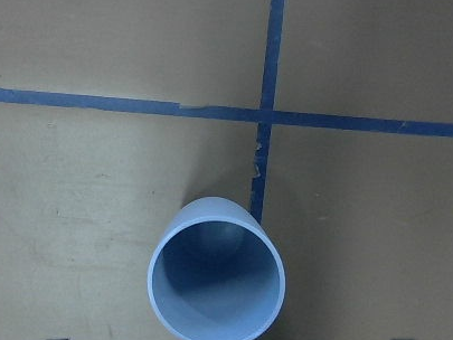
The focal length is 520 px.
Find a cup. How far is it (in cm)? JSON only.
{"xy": [216, 271], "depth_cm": 39.1}
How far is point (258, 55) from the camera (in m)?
0.376
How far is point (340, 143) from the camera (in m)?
0.385
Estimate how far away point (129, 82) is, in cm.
38.1
